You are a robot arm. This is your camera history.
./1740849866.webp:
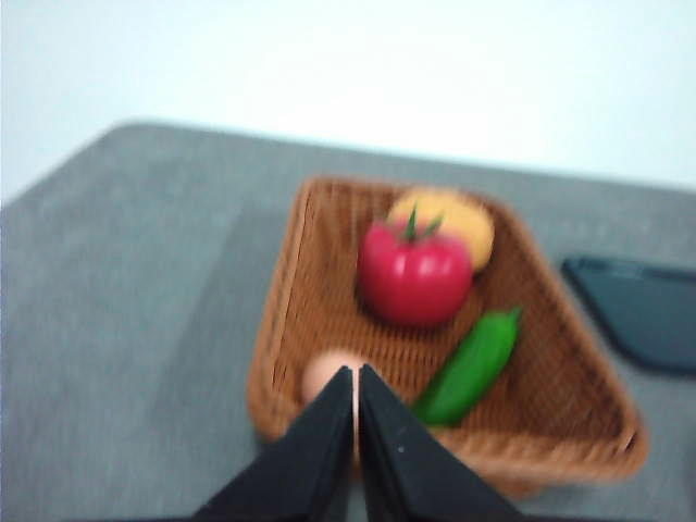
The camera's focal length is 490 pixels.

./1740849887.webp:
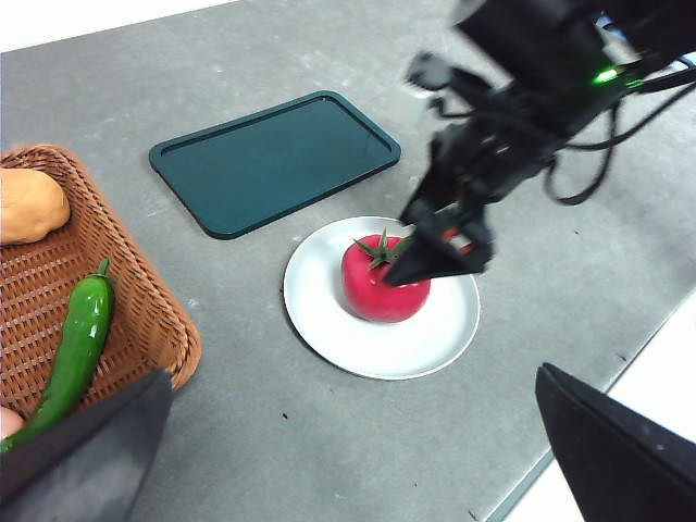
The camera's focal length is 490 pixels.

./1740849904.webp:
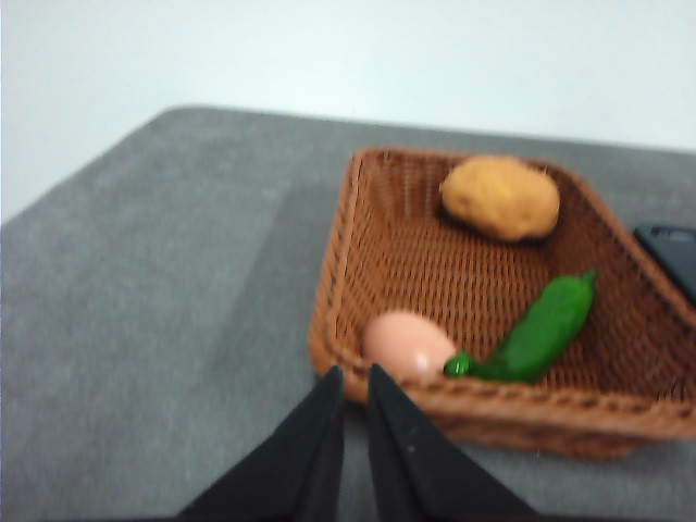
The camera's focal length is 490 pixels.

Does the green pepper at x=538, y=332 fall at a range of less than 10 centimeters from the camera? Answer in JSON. {"result": false}
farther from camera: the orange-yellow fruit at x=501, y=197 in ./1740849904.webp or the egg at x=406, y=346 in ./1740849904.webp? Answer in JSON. {"result": "orange-yellow fruit"}
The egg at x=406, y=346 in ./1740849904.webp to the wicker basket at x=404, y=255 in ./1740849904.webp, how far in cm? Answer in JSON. {"result_cm": 15.3}
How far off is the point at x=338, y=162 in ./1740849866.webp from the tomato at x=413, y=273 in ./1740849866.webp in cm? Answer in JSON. {"result_cm": 39.8}
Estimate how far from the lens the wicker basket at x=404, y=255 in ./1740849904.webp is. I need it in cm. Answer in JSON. {"result_cm": 38.9}
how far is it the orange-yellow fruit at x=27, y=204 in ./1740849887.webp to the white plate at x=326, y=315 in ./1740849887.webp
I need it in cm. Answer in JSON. {"result_cm": 27.1}
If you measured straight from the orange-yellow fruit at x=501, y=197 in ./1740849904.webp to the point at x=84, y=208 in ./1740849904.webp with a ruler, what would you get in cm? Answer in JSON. {"result_cm": 35.0}
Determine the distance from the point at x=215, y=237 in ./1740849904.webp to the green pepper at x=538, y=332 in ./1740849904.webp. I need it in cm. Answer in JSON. {"result_cm": 25.9}
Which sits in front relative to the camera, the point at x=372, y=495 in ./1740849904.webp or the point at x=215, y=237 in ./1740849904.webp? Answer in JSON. {"result": "point at x=372, y=495 in ./1740849904.webp"}
